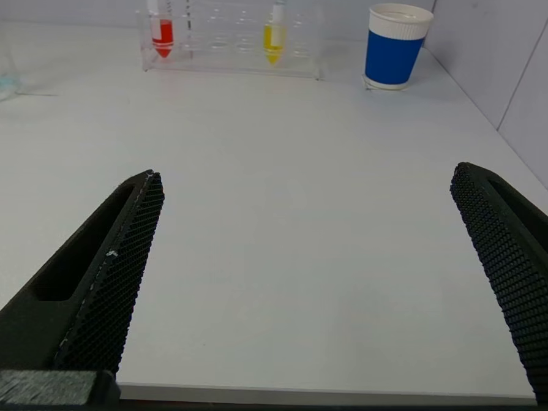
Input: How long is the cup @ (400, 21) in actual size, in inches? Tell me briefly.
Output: Approximately 4.4 in.
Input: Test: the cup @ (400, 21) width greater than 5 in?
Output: nope
